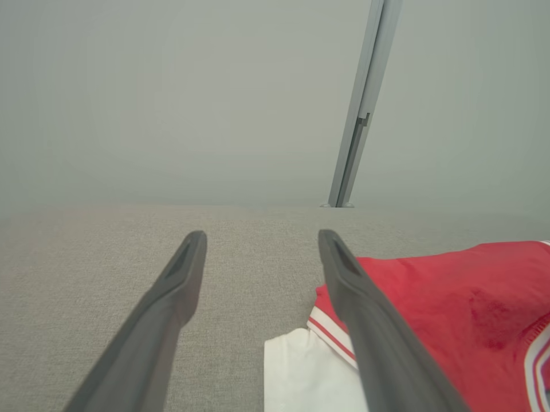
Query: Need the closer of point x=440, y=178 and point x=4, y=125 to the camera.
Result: point x=4, y=125
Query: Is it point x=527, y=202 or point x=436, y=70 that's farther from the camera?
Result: point x=527, y=202
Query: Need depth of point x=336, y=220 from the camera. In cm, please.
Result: 46.3
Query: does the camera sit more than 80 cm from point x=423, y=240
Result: No.
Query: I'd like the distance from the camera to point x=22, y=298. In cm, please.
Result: 25.1
